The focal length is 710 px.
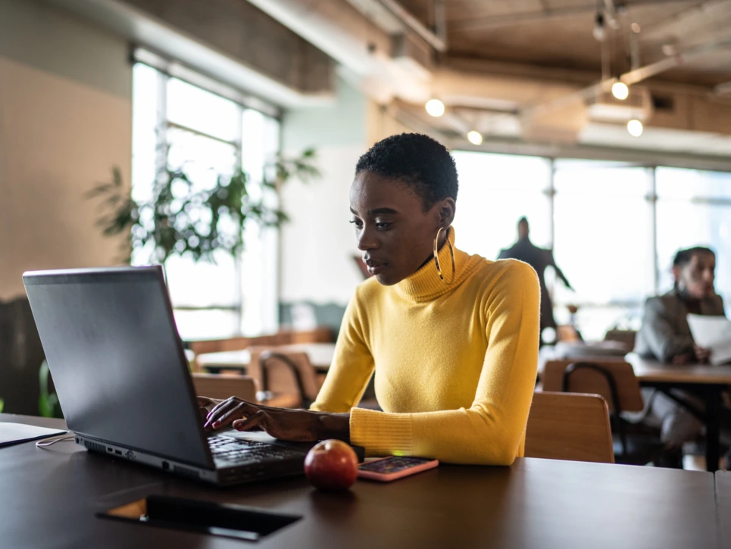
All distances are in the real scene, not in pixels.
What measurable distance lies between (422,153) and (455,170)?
0.11 metres

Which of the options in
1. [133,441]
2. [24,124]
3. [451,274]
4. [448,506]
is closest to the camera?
[448,506]

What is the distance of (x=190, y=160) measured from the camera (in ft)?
16.3

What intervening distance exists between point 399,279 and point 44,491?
0.78 m

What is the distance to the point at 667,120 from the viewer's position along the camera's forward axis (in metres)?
8.89

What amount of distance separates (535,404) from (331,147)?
6.10 metres

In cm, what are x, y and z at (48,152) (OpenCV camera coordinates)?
(-208, -80, 466)

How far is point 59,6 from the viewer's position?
4766 mm

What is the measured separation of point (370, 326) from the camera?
1.69 metres

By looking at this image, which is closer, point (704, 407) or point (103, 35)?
point (704, 407)

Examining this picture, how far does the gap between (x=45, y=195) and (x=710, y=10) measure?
6168 mm

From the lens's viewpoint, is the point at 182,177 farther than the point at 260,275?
No

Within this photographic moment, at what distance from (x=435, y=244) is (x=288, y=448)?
58 cm

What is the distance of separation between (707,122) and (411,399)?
9.08 metres

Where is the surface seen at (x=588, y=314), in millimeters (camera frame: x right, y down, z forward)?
(2957, 533, 9453)

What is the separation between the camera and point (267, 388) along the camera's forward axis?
394 cm

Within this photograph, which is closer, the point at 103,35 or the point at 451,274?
the point at 451,274

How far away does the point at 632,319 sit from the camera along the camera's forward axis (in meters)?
9.55

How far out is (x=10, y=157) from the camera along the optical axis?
4.39 m

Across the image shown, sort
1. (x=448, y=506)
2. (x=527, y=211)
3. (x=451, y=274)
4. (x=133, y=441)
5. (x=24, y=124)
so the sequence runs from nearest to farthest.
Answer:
(x=448, y=506) < (x=133, y=441) < (x=451, y=274) < (x=24, y=124) < (x=527, y=211)

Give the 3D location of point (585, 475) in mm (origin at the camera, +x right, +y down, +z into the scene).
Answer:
(334, 305, 1079)

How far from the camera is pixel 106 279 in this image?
37.6 inches

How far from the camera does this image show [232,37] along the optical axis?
6.19m
